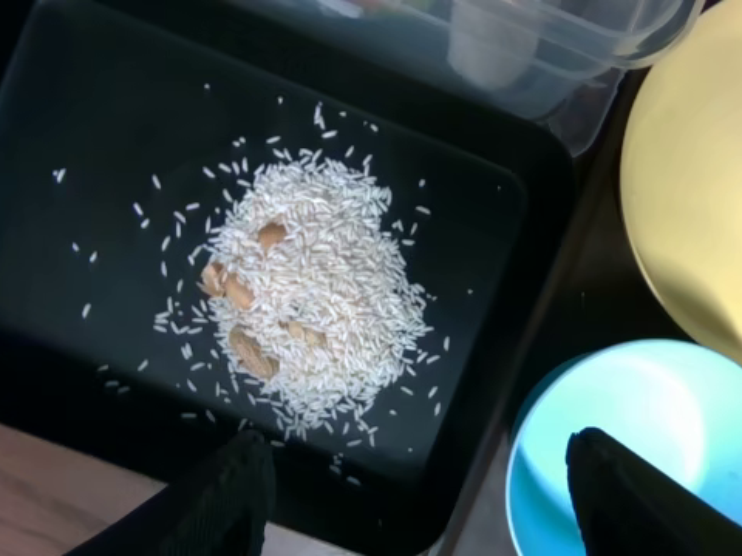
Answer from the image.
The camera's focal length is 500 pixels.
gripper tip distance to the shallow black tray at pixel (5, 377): 220 millimeters
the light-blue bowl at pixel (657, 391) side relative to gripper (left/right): right
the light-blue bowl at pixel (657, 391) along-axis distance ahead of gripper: 121 millimeters
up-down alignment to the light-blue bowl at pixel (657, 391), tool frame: 82 millimeters down
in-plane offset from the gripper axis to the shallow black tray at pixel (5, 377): 181 millimeters left, 64 millimeters down
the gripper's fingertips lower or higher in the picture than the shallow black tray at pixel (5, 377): lower
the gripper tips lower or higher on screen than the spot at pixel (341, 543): higher
